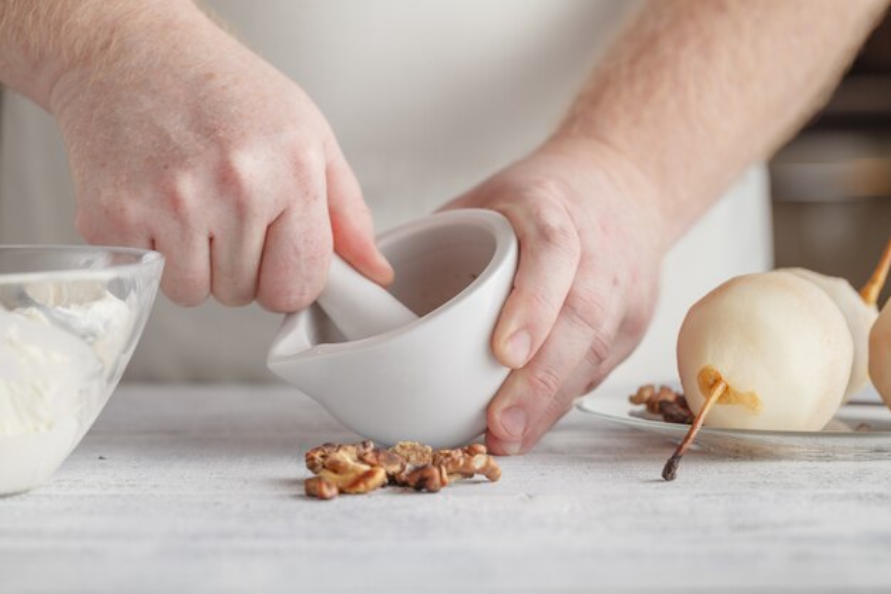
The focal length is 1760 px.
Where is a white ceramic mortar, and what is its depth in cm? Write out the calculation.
Location: (424, 349)
Edges: (342, 420), (510, 227)
Span in pixels = √((510 − 342)² + (420 − 227)²) = 256 px
Physical span ≈ 9.7 cm
Distance = focal length × physical span ÷ span in pixels = 1760 × 9.7 ÷ 256 = 66.7 cm
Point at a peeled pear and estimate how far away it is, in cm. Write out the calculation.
Location: (763, 356)
Edges: (662, 469), (840, 309)
Span in pixels = √((840 − 662)² + (469 − 309)²) = 239 px
Physical span ≈ 9.0 cm
Distance = focal length × physical span ÷ span in pixels = 1760 × 9.0 ÷ 239 = 66.3 cm
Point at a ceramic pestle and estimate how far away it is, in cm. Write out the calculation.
Location: (360, 304)
Edges: (328, 282), (399, 326)
Span in pixels = √((399 − 328)² + (326 − 282)²) = 84 px
Physical span ≈ 3.3 cm
Distance = focal length × physical span ÷ span in pixels = 1760 × 3.3 ÷ 84 = 69.1 cm
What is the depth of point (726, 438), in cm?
65.6
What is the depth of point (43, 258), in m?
0.679
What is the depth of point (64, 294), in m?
0.592
